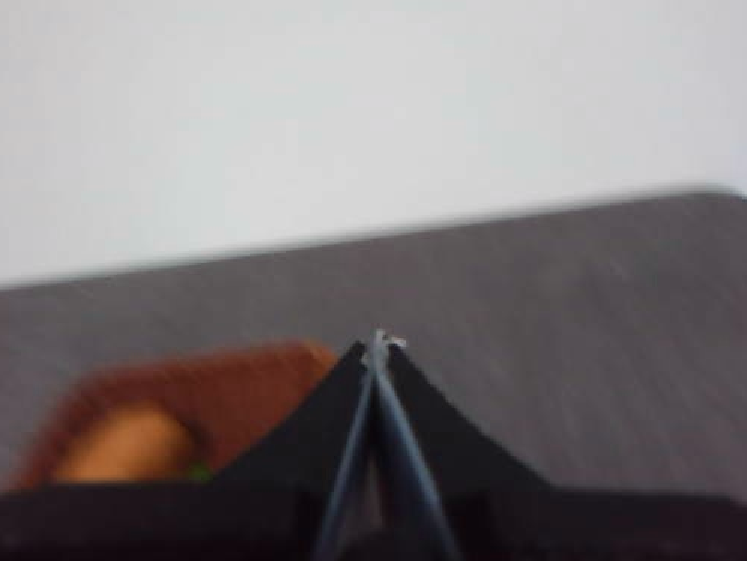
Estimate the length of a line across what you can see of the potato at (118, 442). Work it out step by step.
Physical size: about 7.9 cm
Opposite edges: (70, 446), (194, 437)
Apparent size = sqrt((194 - 70)^2 + (446 - 437)^2) = 124 px
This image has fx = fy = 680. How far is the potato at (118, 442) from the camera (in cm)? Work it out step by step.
Depth = focal length * physical size / apparent size = 680 * 7.9 / 124 = 43.3 cm
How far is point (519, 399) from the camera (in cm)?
50.0
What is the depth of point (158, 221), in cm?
74.7
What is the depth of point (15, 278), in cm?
77.6
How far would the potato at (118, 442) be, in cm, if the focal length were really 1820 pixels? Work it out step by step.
Depth = focal length * physical size / apparent size = 1820 * 7.9 / 124 = 116.0 cm
